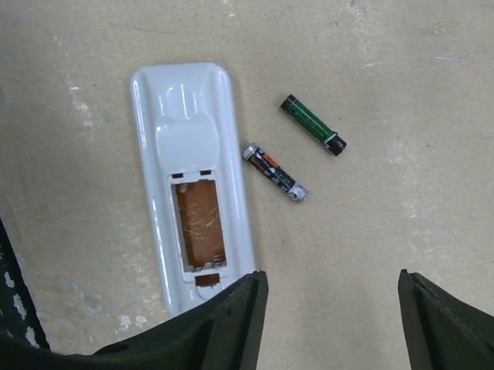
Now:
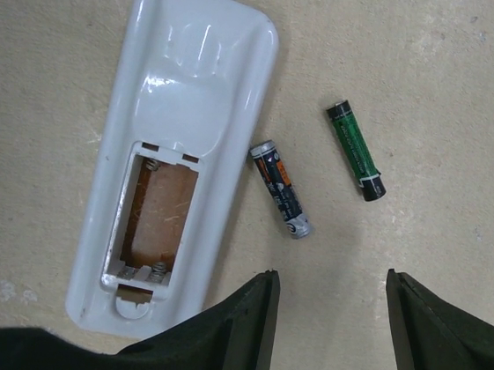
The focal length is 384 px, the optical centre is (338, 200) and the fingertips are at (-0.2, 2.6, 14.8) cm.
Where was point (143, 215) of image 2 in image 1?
[191, 228]
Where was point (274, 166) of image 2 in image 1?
[263, 158]
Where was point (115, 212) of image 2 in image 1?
[173, 230]
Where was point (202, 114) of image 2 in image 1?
[201, 140]
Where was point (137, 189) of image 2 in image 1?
[180, 212]
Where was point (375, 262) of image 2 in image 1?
[365, 198]
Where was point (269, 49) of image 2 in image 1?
[225, 83]
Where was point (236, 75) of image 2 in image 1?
[211, 108]
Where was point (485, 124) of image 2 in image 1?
[396, 68]
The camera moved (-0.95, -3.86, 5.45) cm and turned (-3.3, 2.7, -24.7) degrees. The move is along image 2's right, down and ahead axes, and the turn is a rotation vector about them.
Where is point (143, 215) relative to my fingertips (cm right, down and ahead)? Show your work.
Same point in image 1: (191, 228)
Lens distortion: small
With the camera's turn undone = (191, 228) rotated by (3.3, -2.7, 24.7) degrees = (177, 138)
Shift in y = 138 − 215 = -77 px
Pixels from centre = 138 − 200 = -62 px
Depth = (focal length × move down − pixels from centre × move ahead) ÷ shift = (384 × (-3.86) − (-62) × 5.45) ÷ (-77) = (-1482.24 − (-337.9)) ÷ (-77) = -1144.34 ÷ (-77) = 14.9 cm
Right of the camera = (x − centre x) × depth ÷ focal length = (143 − 338) × 14.9 ÷ 384 = -7.6 cm
Down from the camera = (y − centre y) × depth ÷ focal length = (215 − 200) × 14.9 ÷ 384 = 0.6 cm
From the fingertips = (right, down, depth) − fingertips = (-7.6, 0.6, 14.9) − (-0.2, 2.6, 14.8) = (-7.4, -2.0, 0.1) cm
Is that point where the fingertips would close? no
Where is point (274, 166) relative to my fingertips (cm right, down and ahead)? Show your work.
Same point in image 1: (263, 158)
Lens distortion: small
With the camera's turn undone = (263, 158) rotated by (3.3, -2.7, 24.7) degrees = (273, 104)
Shift in y = 104 − 166 = -62 px
Pixels from centre = 104 − 200 = -96 px
Depth = (focal length × move down − pixels from centre × move ahead) ÷ shift = (384 × (-3.86) − (-96) × 5.45) ÷ (-62) = (-1482.24 − (-523.2)) ÷ (-62) = -959.04 ÷ (-62) = 15.5 cm
Right of the camera = (x − centre x) × depth ÷ focal length = (274 − 338) × 15.5 ÷ 384 = -2.6 cm
Down from the camera = (y − centre y) × depth ÷ focal length = (166 − 200) × 15.5 ÷ 384 = -1.4 cm
From the fingertips = (right, down, depth) − fingertips = (-2.6, -1.4, 15.5) − (-0.2, 2.6, 14.8) = (-2.4, -4.0, 0.7) cm
Is that point where the fingertips would close? no
